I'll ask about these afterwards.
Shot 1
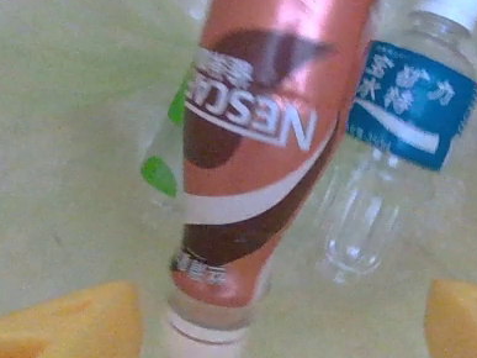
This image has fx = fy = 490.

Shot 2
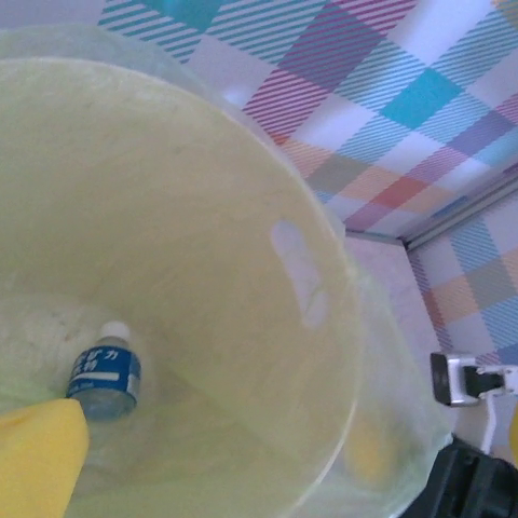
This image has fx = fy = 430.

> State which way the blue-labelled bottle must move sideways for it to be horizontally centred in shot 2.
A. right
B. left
A
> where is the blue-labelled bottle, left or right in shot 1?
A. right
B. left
A
